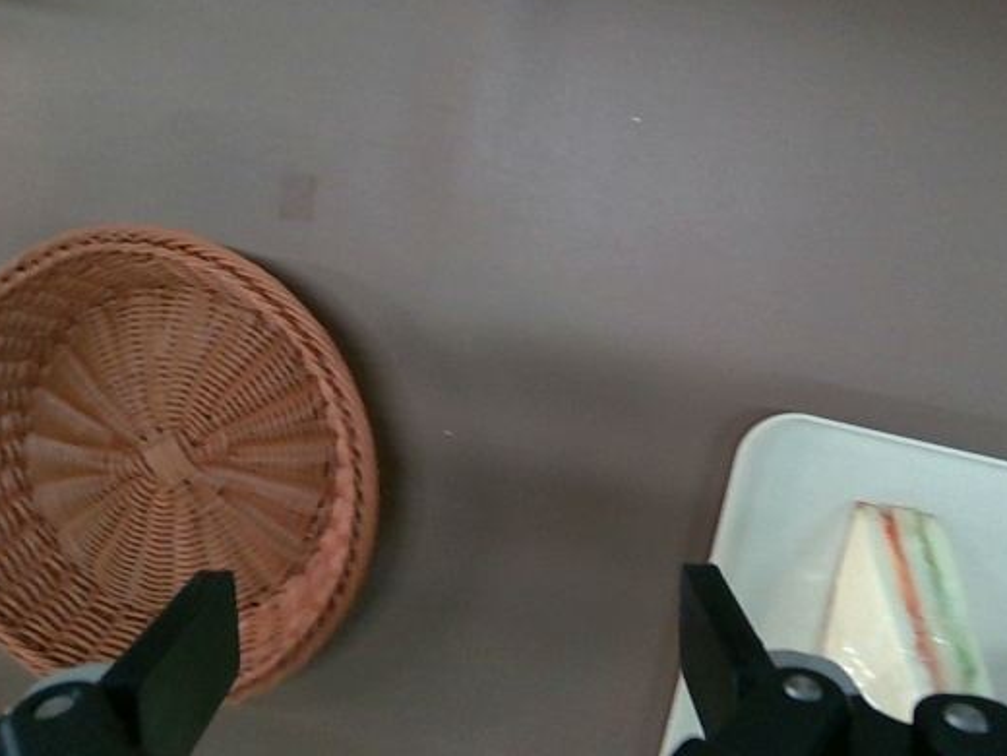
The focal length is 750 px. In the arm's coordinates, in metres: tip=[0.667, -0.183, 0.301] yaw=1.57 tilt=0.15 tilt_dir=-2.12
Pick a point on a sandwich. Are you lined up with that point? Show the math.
Sandwich: pixel (905, 603)
Spot straight below the gripper: (551, 344)
Offset right in the image ≈ 0.192 m
Offset up in the image ≈ -0.131 m
Image right, in the arm's axes = (cos(yaw), sin(yaw)) = (cos(1.57), sin(1.57)) = (0.001, 1.000)
Image up, in the arm's axes = (-sin(yaw), cos(yaw)) = (-1.000, 0.001)
Move = offset right * image right + offset up * image up = 0.192 * (0.001, 1.000) + (-0.131) * (-1.000, 0.001) = (0.131, 0.192) m
Goal = tip + move = (0.667, -0.183) + (0.131, 0.192) = (0.798, 0.009) m
Length of the move = sqrt(0.131^2 + 0.192^2) = 0.232 m
Lined up (within 0.02 m)? 0.232 >= 0.02, so no
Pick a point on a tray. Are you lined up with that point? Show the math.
Tray: pixel (775, 522)
Spot straight below the gripper: (551, 344)
Offset right in the image ≈ 0.134 m
Offset up in the image ≈ -0.106 m
Image right, in the arm's axes = (cos(yaw), sin(yaw)) = (cos(1.57), sin(1.57)) = (0.001, 1.000)
Image up, in the arm's axes = (-sin(yaw), cos(yaw)) = (-1.000, 0.001)
Move = offset right * image right + offset up * image up = 0.134 * (0.001, 1.000) + (-0.106) * (-1.000, 0.001) = (0.106, 0.134) m
Goal = tip + move = (0.667, -0.183) + (0.106, 0.134) = (0.773, -0.049) m
Length of the move = sqrt(0.106^2 + 0.134^2) = 0.171 m
Lined up (within 0.02 m)? 0.171 >= 0.02, so no
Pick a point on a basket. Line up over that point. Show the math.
Basket: pixel (146, 456)
Spot straight below the gripper: (551, 344)
Offset right in the image ≈ -0.264 m
Offset up in the image ≈ -0.073 m
Image right, in the arm's axes = (cos(yaw), sin(yaw)) = (cos(1.57), sin(1.57)) = (0.001, 1.000)
Image up, in the arm's axes = (-sin(yaw), cos(yaw)) = (-1.000, 0.001)
Move = offset right * image right + offset up * image up = -0.264 * (0.001, 1.000) + (-0.073) * (-1.000, 0.001) = (0.073, -0.264) m
Goal = tip + move = (0.667, -0.183) + (0.073, -0.264) = (0.740, -0.447) m
Length of the move = sqrt(0.073^2 + (-0.264)^2) = 0.274 m
Already lined up (within 0.02 m)? 0.274 >= 0.02, so no
